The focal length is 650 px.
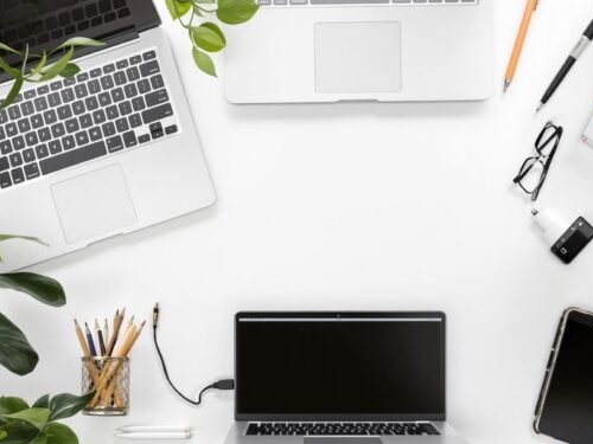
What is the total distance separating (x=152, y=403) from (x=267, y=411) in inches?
7.8

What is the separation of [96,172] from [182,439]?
0.46 meters

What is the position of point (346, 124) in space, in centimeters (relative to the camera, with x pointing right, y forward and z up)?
(8, 108, 16)

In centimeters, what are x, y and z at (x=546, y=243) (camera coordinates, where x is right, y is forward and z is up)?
(41, 107, -4)

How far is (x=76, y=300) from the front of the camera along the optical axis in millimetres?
1091

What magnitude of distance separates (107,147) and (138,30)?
195mm

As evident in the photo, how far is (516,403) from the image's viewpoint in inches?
42.2

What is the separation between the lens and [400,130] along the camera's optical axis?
1079 mm

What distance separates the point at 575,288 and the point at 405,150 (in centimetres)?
36

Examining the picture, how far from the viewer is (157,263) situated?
3.58 ft

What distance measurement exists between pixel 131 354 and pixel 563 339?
72cm

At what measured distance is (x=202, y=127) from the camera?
1089 mm

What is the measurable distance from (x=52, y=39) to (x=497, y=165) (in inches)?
29.1

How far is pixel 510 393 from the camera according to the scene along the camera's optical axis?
3.51 feet

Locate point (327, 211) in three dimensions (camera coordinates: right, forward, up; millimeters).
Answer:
(53, 1088, 18)

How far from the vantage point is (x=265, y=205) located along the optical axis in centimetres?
109

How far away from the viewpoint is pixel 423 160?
1.08 metres

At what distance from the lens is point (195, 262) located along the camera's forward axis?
3.58ft
